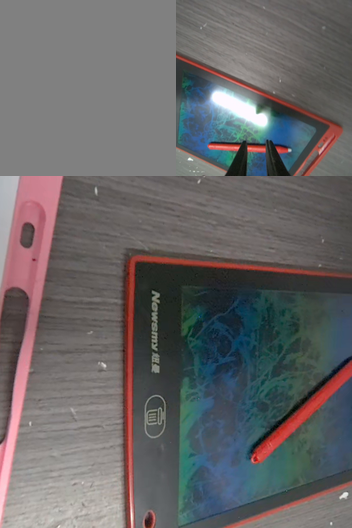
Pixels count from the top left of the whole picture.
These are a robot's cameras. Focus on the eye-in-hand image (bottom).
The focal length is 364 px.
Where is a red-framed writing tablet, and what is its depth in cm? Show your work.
Location: (234, 386)
Edge pixels: (252, 519), (262, 265)
Span in pixels = √((262 − 252)² + (519 − 265)²) = 254 px
Real span ≈ 14.2 cm
Depth = focal length × real span ÷ span in pixels = 364 × 14.2 ÷ 254 = 20.3 cm
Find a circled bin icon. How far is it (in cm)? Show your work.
Location: (155, 415)
Edge pixels: (154, 396), (154, 437)
Span in pixels = 437 − 396 = 41 px
Real span ≈ 2.0 cm
Depth = focal length × real span ÷ span in pixels = 364 × 2.0 ÷ 41 = 17.8 cm
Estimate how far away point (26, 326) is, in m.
0.145
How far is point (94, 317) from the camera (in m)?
0.162
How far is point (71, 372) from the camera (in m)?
0.160
